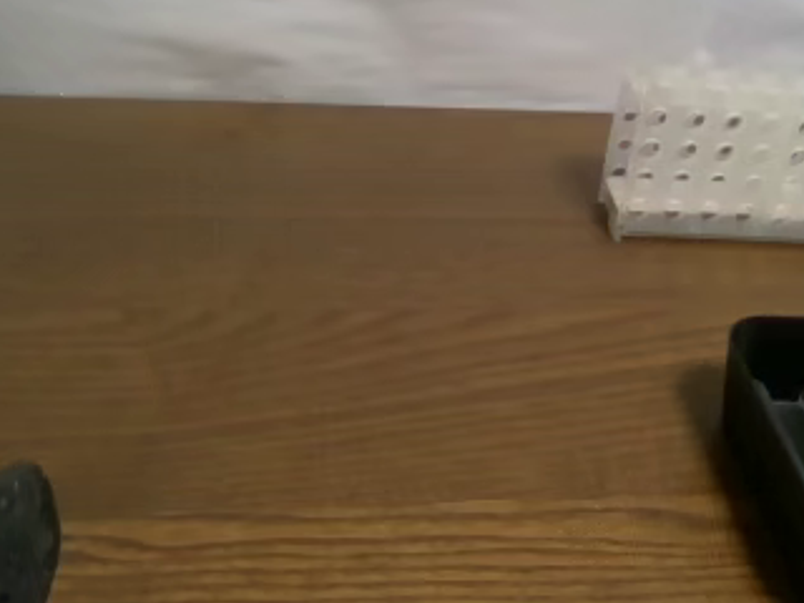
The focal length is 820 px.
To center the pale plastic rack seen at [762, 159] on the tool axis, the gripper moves 17.3 cm right and 10.7 cm down.
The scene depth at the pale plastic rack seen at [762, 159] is 47.6 cm.
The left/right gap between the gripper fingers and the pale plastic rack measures 17.3 cm right.
